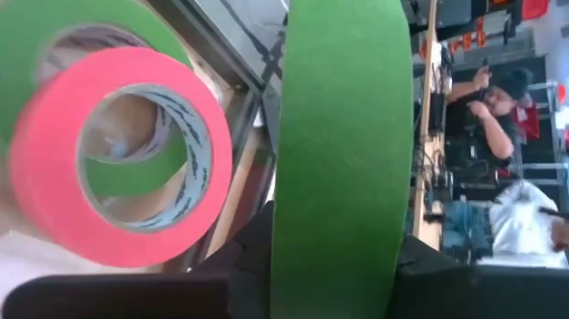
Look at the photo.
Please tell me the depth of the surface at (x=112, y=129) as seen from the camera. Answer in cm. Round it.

The surface at (x=112, y=129) sits about 19 centimetres away.

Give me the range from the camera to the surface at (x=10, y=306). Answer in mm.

Approximately 36 millimetres.

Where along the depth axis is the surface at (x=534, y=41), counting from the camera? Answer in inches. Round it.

It's 117 inches away.

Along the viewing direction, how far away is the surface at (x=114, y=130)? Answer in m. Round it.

I'd estimate 0.19 metres.

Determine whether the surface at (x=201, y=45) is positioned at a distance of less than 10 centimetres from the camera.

Nope.

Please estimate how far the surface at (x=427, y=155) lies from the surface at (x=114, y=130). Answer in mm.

Roughly 1639 millimetres in a straight line.

